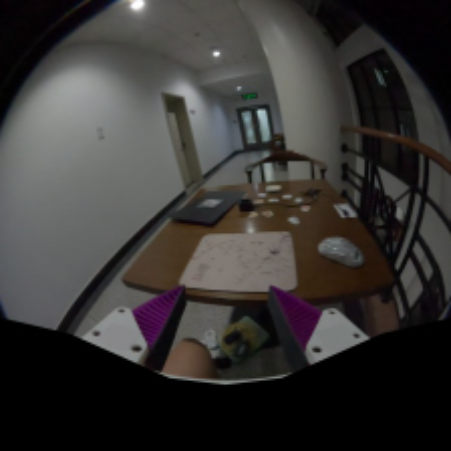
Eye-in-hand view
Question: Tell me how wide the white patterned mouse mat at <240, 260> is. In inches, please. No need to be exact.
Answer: about 11 inches

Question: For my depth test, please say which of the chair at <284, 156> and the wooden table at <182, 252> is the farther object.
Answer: the chair

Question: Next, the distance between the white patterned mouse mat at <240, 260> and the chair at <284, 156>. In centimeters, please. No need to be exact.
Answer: about 135 centimeters

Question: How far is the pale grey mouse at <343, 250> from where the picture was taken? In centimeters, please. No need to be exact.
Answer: about 34 centimeters

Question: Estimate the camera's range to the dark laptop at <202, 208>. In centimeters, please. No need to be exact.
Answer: about 73 centimeters

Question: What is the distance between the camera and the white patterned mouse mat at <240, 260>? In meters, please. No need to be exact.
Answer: about 0.43 meters

